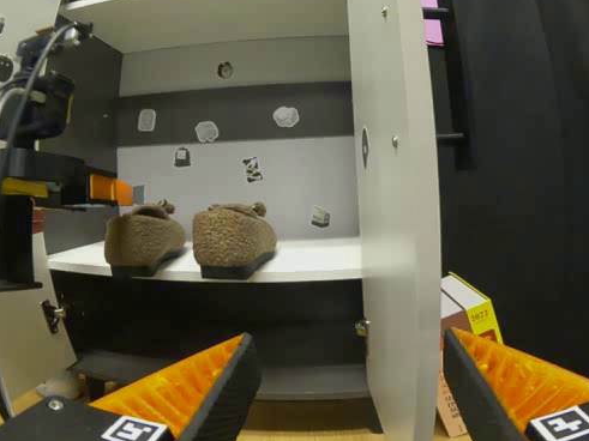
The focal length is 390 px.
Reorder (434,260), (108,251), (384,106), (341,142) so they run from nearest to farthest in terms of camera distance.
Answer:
(434,260), (384,106), (108,251), (341,142)

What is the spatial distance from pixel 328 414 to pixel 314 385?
5.28 inches

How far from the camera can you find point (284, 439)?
54.6 cm

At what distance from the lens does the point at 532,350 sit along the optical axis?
0.87m

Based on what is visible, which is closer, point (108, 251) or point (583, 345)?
point (108, 251)

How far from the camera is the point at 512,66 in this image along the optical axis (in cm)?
80.6

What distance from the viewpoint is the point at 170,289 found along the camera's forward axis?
78.1 centimetres

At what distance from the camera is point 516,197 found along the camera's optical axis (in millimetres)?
847

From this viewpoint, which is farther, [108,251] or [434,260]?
[108,251]

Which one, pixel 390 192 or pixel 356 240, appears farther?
pixel 356 240

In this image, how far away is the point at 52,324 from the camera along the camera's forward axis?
1.656 ft

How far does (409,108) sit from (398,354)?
0.20 metres

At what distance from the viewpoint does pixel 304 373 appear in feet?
1.83

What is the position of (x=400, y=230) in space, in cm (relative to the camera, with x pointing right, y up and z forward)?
(6.7, -0.9, 24.0)

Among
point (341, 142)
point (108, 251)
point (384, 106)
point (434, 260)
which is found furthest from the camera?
point (341, 142)

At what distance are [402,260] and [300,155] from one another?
0.54 meters

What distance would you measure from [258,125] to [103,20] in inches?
15.19

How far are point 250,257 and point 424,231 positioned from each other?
305 mm

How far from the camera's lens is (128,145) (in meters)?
0.76

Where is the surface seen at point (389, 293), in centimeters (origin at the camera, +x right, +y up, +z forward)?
(7.3, -6.8, 29.6)

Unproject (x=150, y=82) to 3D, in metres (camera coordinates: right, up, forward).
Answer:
(-0.321, 0.321, 0.736)

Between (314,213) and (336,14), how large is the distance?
0.43 metres

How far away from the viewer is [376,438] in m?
0.53
